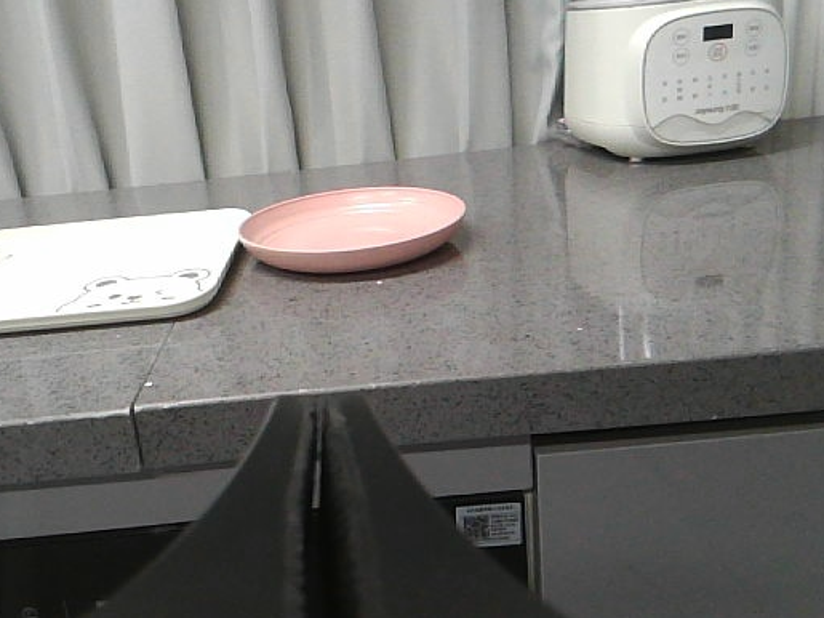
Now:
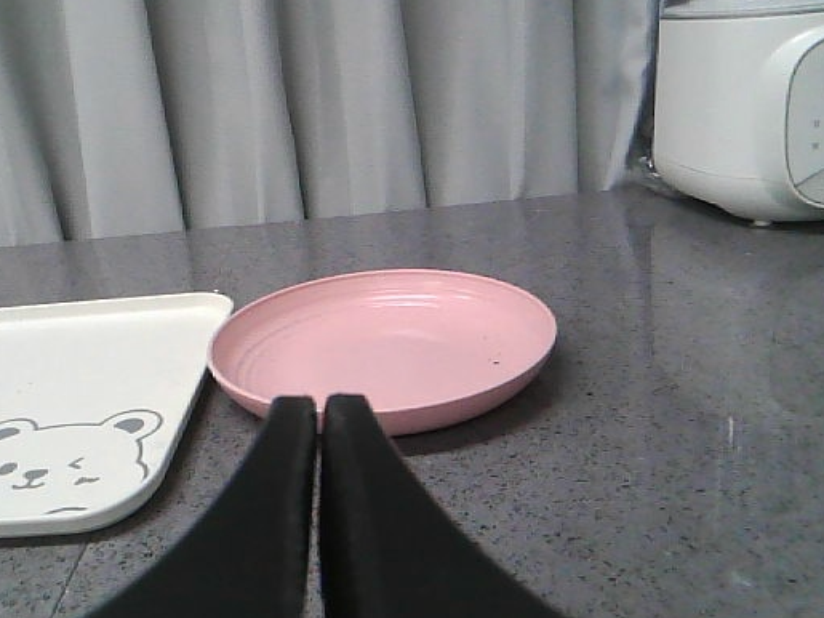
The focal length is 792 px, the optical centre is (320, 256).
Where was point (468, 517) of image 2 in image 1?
[399, 300]
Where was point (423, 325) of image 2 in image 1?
[383, 221]
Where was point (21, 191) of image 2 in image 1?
[77, 150]
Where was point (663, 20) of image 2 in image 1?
[567, 11]
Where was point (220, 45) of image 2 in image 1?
[232, 34]
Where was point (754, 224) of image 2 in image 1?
[630, 161]
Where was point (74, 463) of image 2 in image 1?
[157, 291]
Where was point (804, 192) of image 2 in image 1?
[658, 134]
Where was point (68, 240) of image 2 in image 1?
[113, 188]
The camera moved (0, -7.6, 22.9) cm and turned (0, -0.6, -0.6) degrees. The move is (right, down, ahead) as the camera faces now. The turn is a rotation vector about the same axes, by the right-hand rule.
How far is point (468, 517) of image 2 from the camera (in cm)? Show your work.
In image 1: (399, 300)
Lens distortion: small
Corrected for the turn = (399, 300) rotated by (0, 0.6, 0.6) degrees = (407, 301)
Disparity in y = 301 - 517 = -216 px
Pixels from centre = 301 - 256 = 45 px
Depth = (focal length · move down - pixels from centre · move ahead) / disparity = (792 · (-7.6) - 45 · 22.9) / (-216) = (-6019.2 - 1030.5) / (-216) = -7049.7 / (-216) = 32.6 cm
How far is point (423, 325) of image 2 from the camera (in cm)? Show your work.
In image 1: (383, 221)
Lens distortion: small
Corrected for the turn = (383, 221) rotated by (0, 0.6, 0.6) degrees = (392, 222)
Disparity in y = 222 - 325 = -103 px
Pixels from centre = 222 - 256 = -34 px
Depth = (focal length · move down - pixels from centre · move ahead) / disparity = (792 · (-7.6) - (-34) · 22.9) / (-103) = (-6019.2 - (-778.6)) / (-103) = -5240.6 / (-103) = 50.9 cm
